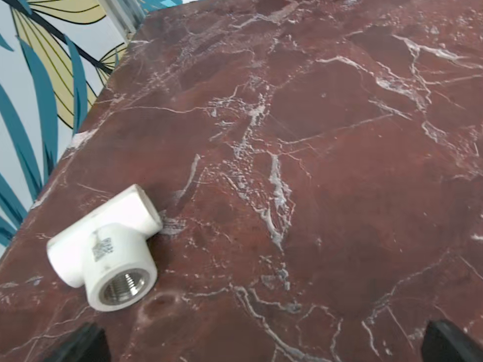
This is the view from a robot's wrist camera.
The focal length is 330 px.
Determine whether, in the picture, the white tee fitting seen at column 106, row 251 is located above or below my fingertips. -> Above.
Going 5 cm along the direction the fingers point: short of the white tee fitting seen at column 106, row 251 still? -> Yes.
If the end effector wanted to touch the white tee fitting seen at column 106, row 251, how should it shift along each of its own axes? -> Left by 3.5 in / down by 1.9 in / forward by 3.2 in.
